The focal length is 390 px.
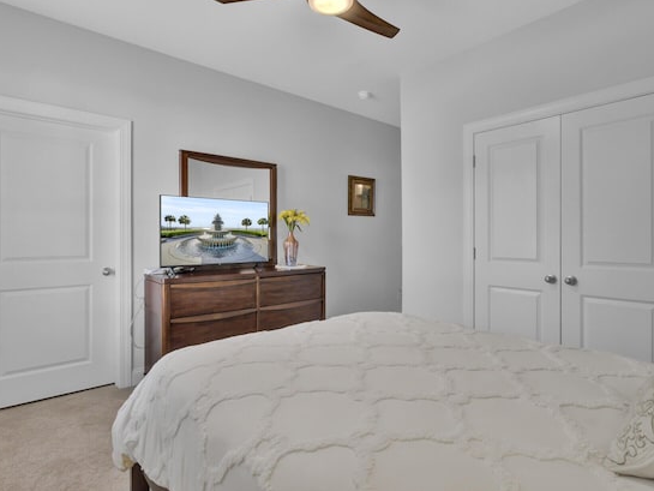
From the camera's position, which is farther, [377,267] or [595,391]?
[377,267]

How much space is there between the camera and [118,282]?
303 cm

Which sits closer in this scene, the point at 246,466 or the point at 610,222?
the point at 246,466

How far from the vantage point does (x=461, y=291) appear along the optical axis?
3.13 m

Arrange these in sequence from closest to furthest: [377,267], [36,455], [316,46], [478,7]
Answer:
1. [36,455]
2. [478,7]
3. [316,46]
4. [377,267]

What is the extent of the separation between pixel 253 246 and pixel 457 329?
212 centimetres

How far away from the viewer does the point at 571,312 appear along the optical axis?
254 cm

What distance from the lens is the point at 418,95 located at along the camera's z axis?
11.2 feet

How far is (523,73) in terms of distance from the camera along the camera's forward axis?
9.07ft

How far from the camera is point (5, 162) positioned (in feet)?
8.48

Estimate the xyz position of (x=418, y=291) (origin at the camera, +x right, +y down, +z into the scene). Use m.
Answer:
(0.81, 0.40, 3.43)

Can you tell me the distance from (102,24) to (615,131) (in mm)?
3495

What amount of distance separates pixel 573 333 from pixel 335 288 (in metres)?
2.49

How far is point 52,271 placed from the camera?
109 inches

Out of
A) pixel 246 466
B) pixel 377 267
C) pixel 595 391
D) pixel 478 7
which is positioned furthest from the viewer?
pixel 377 267

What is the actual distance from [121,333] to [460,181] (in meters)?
2.93

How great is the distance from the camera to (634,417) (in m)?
0.83

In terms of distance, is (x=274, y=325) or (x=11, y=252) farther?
(x=274, y=325)

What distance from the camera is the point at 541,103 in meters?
2.67

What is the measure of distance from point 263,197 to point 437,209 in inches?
65.1

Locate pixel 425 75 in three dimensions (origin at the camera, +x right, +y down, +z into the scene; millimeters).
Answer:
(857, -1482, 3372)

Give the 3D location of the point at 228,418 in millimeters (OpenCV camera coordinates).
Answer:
(-250, 439, 988)

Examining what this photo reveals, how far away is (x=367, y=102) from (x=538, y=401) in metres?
3.83
